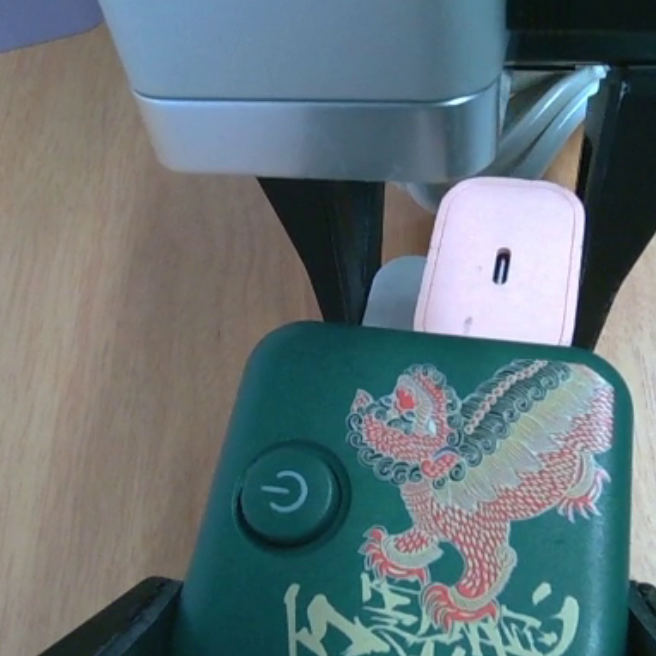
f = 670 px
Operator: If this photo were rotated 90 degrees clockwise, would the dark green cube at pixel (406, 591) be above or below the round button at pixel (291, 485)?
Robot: below
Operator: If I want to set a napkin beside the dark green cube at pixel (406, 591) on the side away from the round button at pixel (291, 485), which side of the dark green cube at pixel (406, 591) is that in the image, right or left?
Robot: right
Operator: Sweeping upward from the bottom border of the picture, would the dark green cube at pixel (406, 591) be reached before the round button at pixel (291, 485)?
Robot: yes
